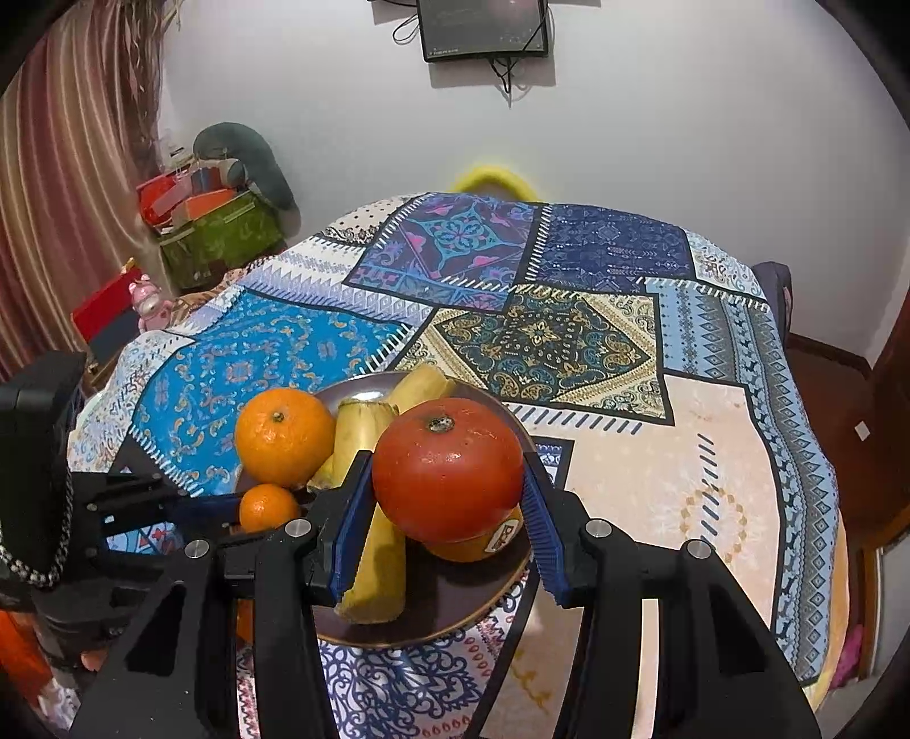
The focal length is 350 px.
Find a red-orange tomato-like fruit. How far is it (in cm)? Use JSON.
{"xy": [447, 463], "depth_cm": 9.4}
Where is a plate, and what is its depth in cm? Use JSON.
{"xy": [447, 596], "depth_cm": 14.8}
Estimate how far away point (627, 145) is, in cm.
84.0
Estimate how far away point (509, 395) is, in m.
0.270
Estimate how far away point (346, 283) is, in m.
0.412
